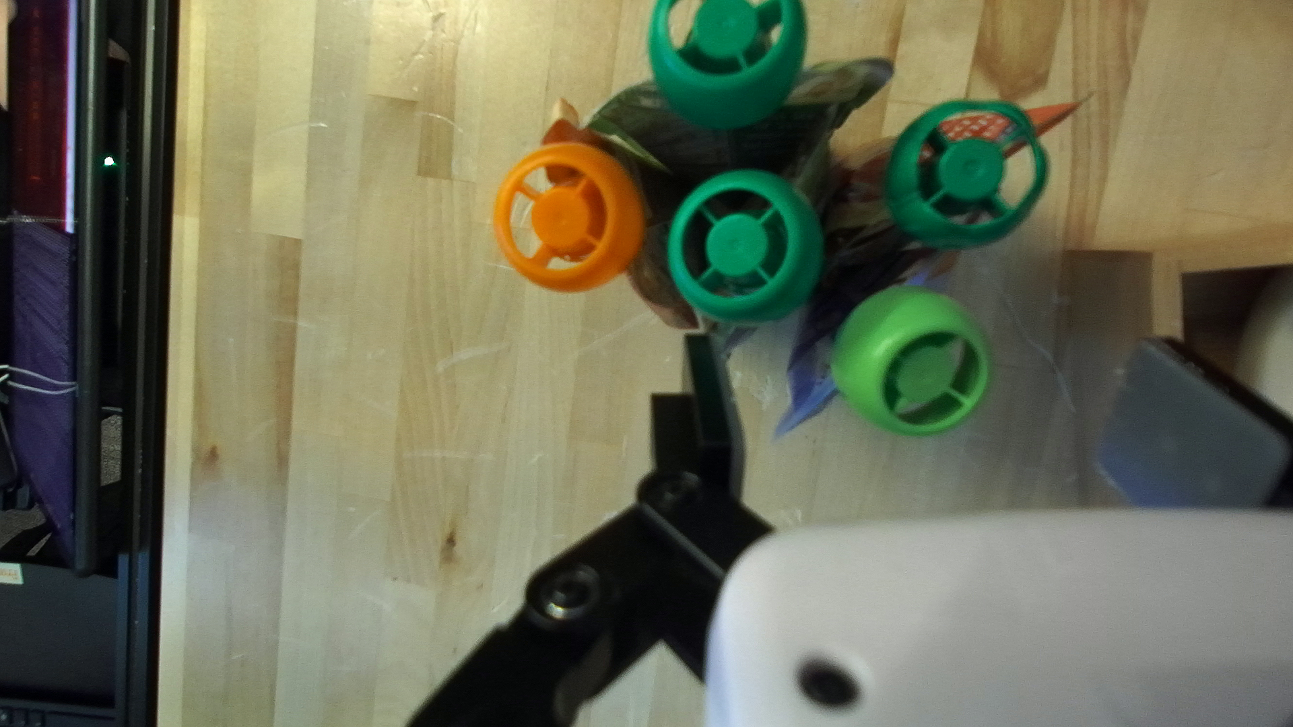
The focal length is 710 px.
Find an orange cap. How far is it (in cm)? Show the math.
Position in the image: (586, 215)
Endpoints: (526, 155), (609, 279)
Size in pixels = √((609 - 526)² + (279 - 155)²) = 149 px
True size ≈ 3.1 cm
Depth = focal length · true size / size in pixels = 710 · 3.1 / 149 = 14.8 cm
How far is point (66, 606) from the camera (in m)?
0.647
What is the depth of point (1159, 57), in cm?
26.1
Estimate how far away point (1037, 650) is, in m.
0.066
